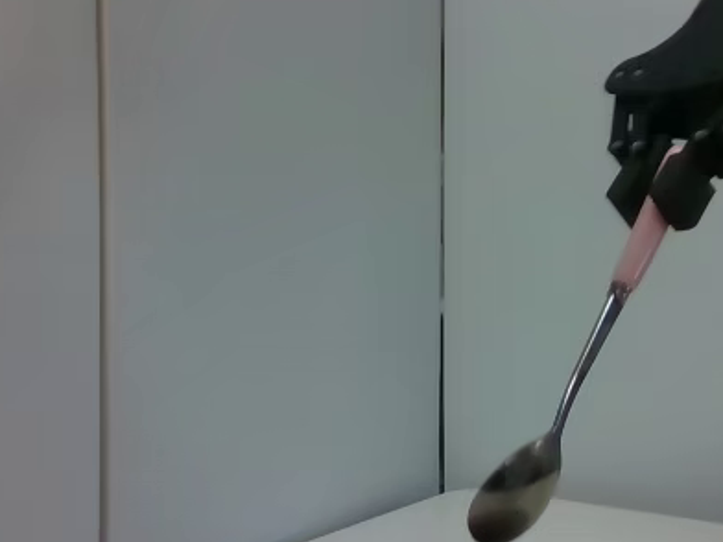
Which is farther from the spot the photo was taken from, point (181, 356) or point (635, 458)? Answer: Point (635, 458).
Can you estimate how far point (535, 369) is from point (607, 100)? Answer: 21.8 centimeters.
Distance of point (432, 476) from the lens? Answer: 91.7 centimeters.
